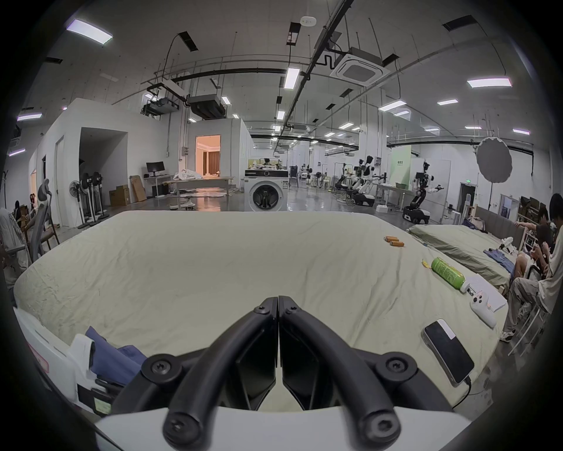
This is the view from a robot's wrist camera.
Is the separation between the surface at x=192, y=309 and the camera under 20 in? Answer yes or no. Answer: Yes.
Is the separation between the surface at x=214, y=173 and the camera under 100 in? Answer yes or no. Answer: No.
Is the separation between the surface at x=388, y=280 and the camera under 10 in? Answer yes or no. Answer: No.
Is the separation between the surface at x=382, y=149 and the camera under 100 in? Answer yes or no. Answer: No.
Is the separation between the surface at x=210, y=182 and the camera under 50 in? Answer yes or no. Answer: No.
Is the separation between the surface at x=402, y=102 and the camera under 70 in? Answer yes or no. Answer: No.
